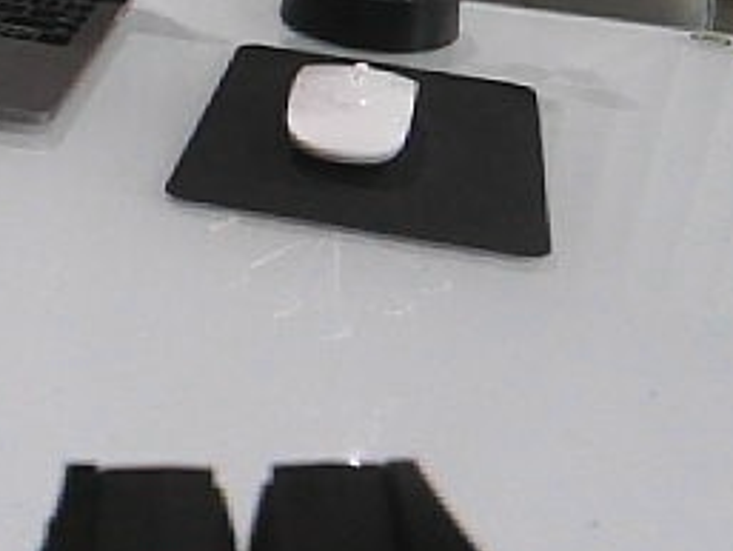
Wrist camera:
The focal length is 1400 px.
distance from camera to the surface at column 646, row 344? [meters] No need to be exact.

0.54 meters

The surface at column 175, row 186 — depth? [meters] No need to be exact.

0.59 meters

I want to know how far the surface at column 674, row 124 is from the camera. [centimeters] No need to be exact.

75 centimeters

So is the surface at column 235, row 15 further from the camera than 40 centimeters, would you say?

Yes

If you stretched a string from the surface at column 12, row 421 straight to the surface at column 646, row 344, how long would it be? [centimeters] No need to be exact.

24 centimeters

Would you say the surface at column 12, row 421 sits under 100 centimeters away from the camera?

Yes

